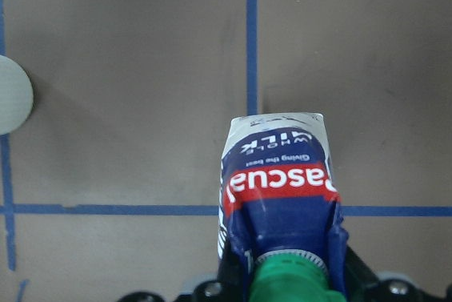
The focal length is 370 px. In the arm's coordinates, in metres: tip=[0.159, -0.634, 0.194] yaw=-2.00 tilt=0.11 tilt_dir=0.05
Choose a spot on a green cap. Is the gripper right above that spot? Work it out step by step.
Green cap: at (288, 281)
Spot straight below the gripper: (285, 256)
Error right in the picture ≈ 0.001 m
Error up in the picture ≈ 0.004 m
Picture right, in the arm's axes = (cos(yaw), sin(yaw)) = (cos(-2.00), sin(-2.00)) = (-0.416, -0.909)
Picture up, in the arm's axes = (-sin(yaw), cos(yaw)) = (0.909, -0.416)
Move = error right × picture right + error up × picture up = 0.001 × (-0.416, -0.909) + 0.004 × (0.909, -0.416) = (0.003, -0.003) m
Target = tip + move = (0.159, -0.634) + (0.003, -0.003) = (0.162, -0.637) m
Length of the move = √(0.003² + (-0.003)²) = 0.004 m
Lined up (within 0.02 m)? 0.004 < 0.02, so yes
